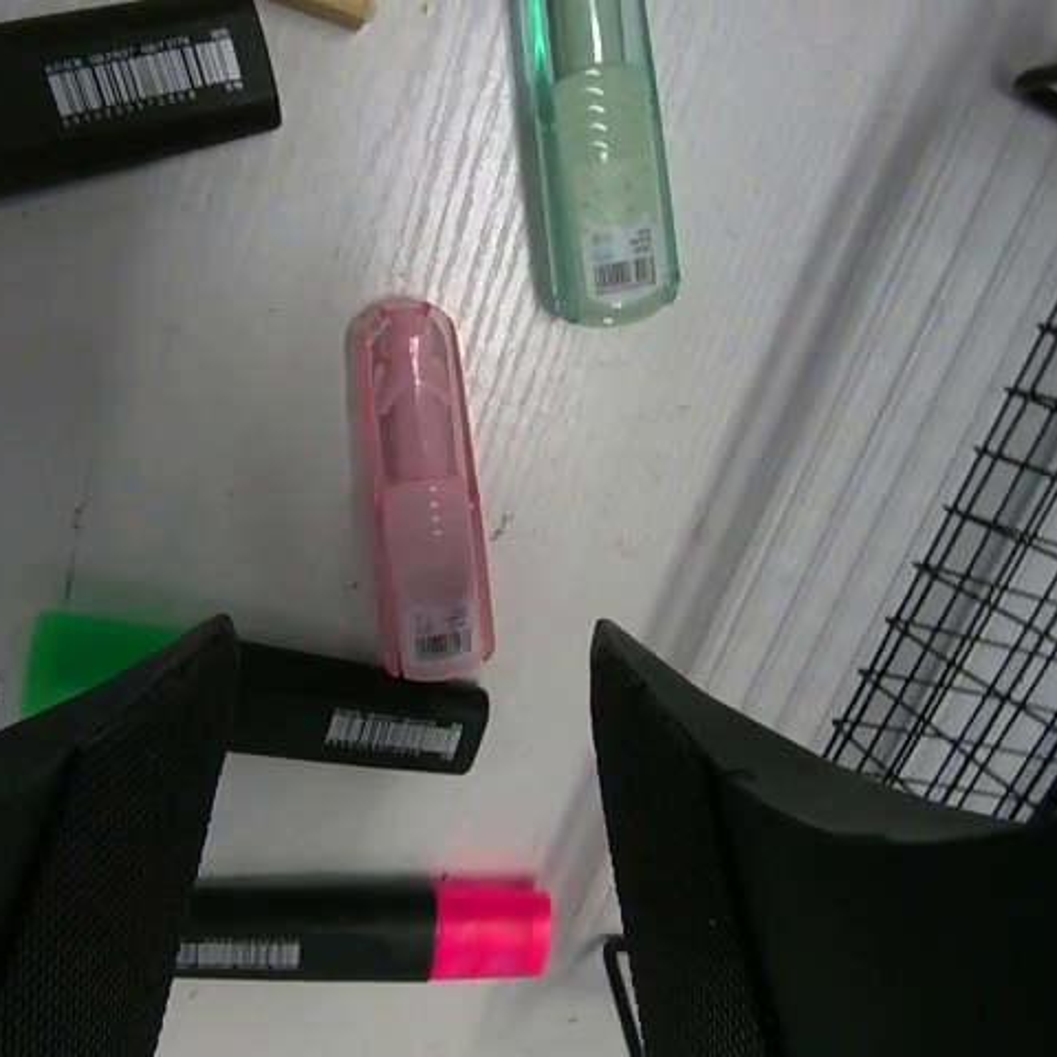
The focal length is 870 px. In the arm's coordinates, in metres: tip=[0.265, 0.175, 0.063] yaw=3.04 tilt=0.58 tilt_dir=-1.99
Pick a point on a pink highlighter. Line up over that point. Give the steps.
Pink highlighter: at (428, 518)
Where the gripper would land: (377, 553)
Error right in the image ~ 0.011 m
Error up in the image ~ 0.008 m
Image right, in the arm's axes = (cos(yaw), sin(yaw)) = (cos(3.04), sin(3.04)) = (-0.995, 0.101)
Image up, in the arm's axes = (-sin(yaw), cos(yaw)) = (-0.101, -0.995)
Move = error right * image right + error up * image up = 0.011 * (-0.995, 0.101) + 0.008 * (-0.101, -0.995) = (-0.012, -0.007) m
Goal = tip + move = (0.265, 0.175) + (-0.012, -0.007) = (0.253, 0.168) m
Distance to move = sqrt((-0.012)**2 + (-0.007)**2) = 0.014 m
Lined up already (within 0.02 m)? 0.014 < 0.02, so yes
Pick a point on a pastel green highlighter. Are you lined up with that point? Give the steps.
Pastel green highlighter: at (608, 214)
Where the gripper would land: (377, 553)
Error right in the image ~ 0.047 m
Error up in the image ~ 0.070 m
Image right, in the arm's axes = (cos(yaw), sin(yaw)) = (cos(3.04), sin(3.04)) = (-0.995, 0.101)
Image up, in the arm's axes = (-sin(yaw), cos(yaw)) = (-0.101, -0.995)
Move = error right * image right + error up * image up = 0.047 * (-0.995, 0.101) + 0.070 * (-0.101, -0.995) = (-0.054, -0.065) m
Goal = tip + move = (0.265, 0.175) + (-0.054, -0.065) = (0.211, 0.110) m
Distance to move = sqrt((-0.054)**2 + (-0.065)**2) = 0.085 m
Lined up (within 0.02 m)? 0.085 >= 0.02, so no
